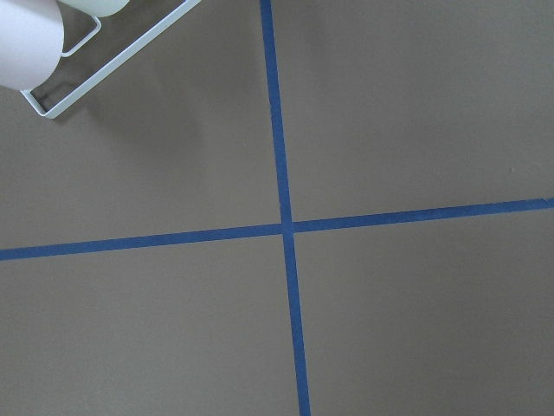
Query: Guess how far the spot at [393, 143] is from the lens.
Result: I'd estimate 14.2in.
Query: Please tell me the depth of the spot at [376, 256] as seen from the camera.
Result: 14.4in, roughly.
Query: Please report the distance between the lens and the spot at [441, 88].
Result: About 14.1in.
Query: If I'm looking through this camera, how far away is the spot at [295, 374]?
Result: I'd estimate 14.6in.
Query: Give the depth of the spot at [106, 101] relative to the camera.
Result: The spot at [106, 101] sits about 14.4in away.
